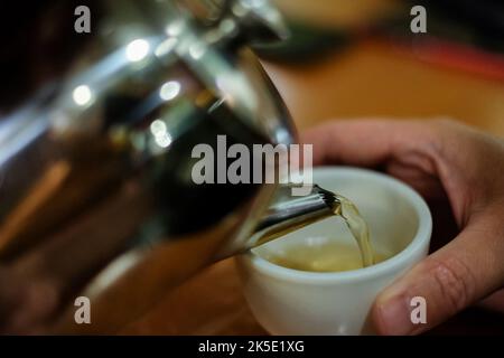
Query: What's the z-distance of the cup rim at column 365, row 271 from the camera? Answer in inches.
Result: 15.1 in
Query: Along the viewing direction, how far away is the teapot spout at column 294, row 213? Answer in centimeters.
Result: 38.9 cm
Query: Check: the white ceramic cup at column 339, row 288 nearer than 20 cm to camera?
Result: Nope
